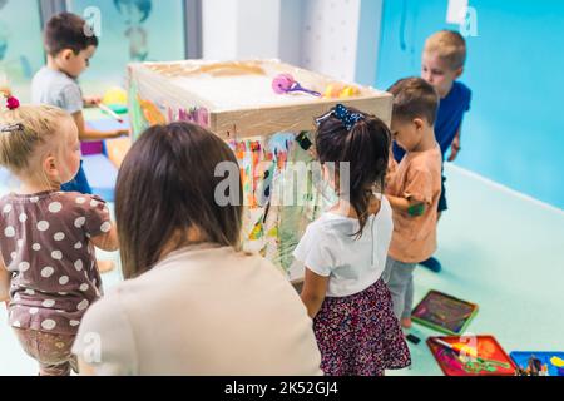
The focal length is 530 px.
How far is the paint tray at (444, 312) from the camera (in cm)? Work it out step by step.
Edge pixels: (417, 303), (470, 322)
True span ≈ 20.6 cm
Span in pixels = √((470 − 417)² + (322 − 303)²) = 56 px
Depth = focal length × true span ÷ span in pixels = 530 × 20.6 ÷ 56 = 195.0 cm
